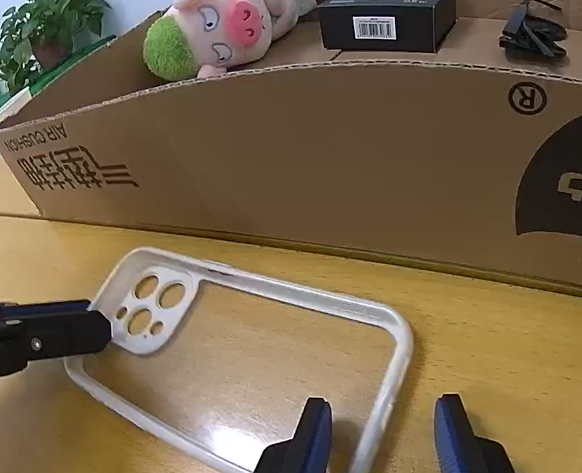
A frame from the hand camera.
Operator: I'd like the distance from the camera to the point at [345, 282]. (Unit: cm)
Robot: 16.5
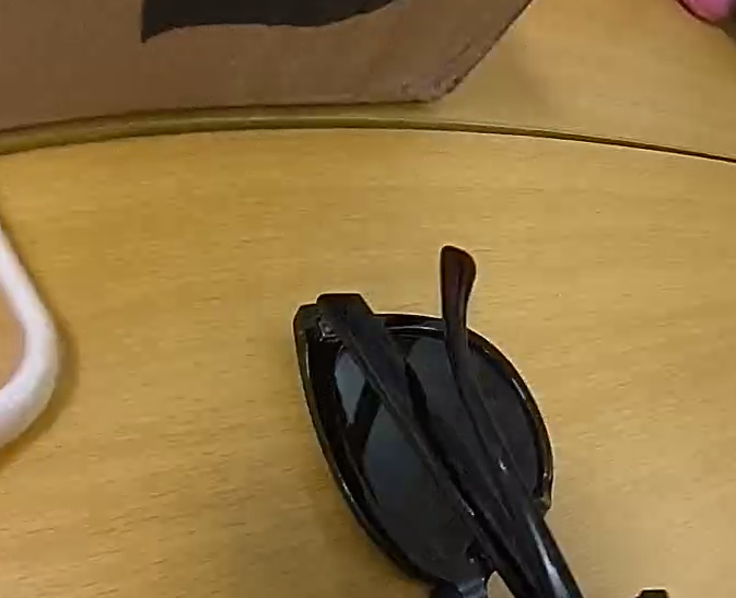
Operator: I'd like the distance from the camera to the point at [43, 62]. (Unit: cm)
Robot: 13.5
